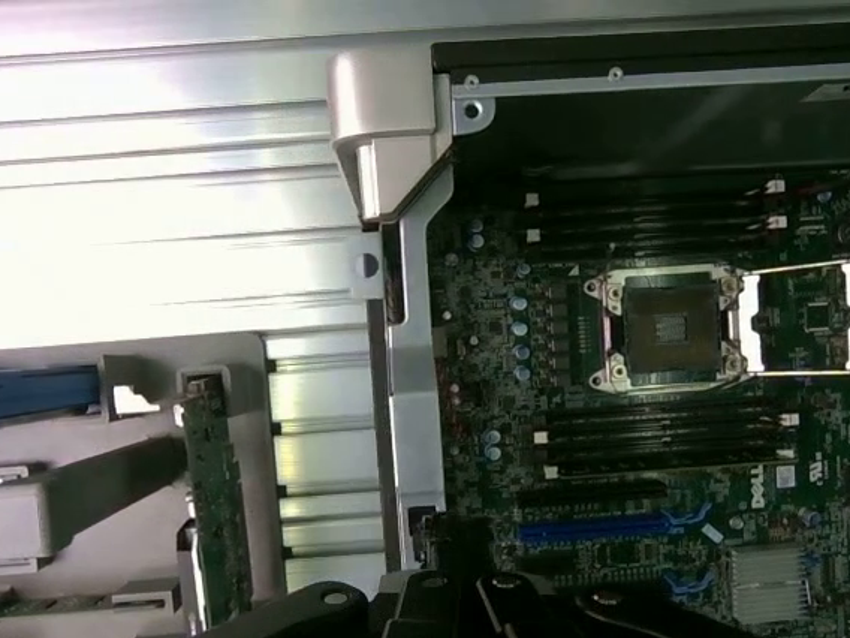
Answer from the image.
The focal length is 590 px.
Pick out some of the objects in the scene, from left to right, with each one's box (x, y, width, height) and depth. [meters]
- gray plastic part: [111, 578, 72, 38]; 0.344 m
- gray plastic part: [175, 364, 57, 34]; 0.326 m
- green motherboard: [183, 374, 70, 254]; 0.312 m
- gray plastic part: [329, 43, 123, 180]; 0.200 m
- blue plastic part: [518, 503, 194, 41]; 0.353 m
- blue plastic part: [663, 569, 52, 27]; 0.348 m

